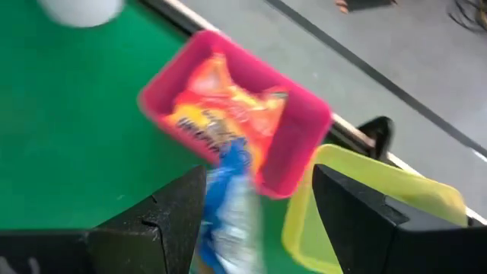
Operator: How far is the blue-and-yellow packet near (232, 213) in front of your fingers, counting only the direction they point? (Unit: inches) Roughly is fine. Return JSON.
Robot: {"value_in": 1}
Operator: Side of the blue-and-yellow packet near (232, 213) with respect to the end effector: left or right? Return JSON.
Robot: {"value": "left"}
